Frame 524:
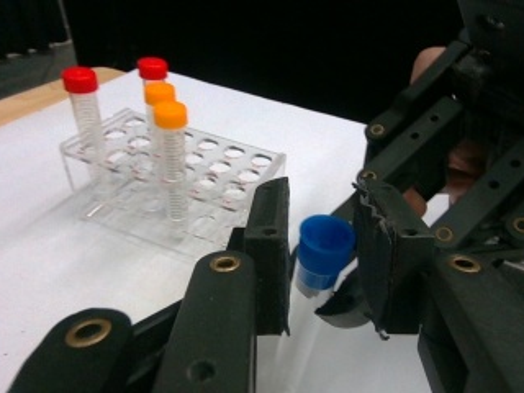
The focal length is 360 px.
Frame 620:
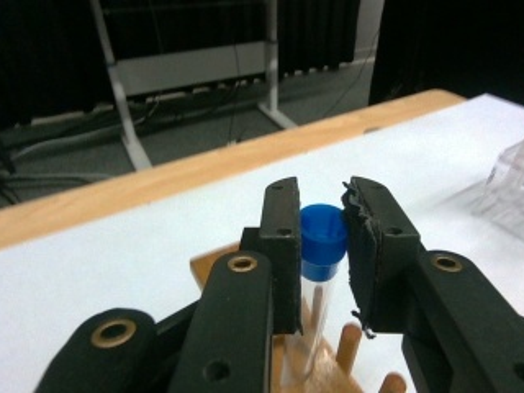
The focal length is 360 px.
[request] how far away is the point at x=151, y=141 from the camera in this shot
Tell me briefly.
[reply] Somewhere near 179.4 centimetres.
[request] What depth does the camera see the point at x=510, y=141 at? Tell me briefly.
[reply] About 46.9 centimetres.
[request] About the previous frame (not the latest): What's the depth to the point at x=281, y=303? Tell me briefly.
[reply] Roughly 7.8 centimetres from the viewpoint.
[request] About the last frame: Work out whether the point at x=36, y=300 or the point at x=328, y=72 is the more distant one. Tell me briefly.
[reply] Farther: the point at x=328, y=72
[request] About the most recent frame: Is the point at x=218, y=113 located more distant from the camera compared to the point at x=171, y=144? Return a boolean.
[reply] True
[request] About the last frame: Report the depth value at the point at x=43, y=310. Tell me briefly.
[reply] That's 27.8 centimetres.
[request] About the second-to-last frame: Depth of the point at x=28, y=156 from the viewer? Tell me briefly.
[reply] Approximately 38.8 centimetres.
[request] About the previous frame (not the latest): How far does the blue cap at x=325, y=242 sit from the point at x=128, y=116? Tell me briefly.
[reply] Close to 26.9 centimetres.
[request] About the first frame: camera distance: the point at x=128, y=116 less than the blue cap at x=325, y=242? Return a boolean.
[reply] False
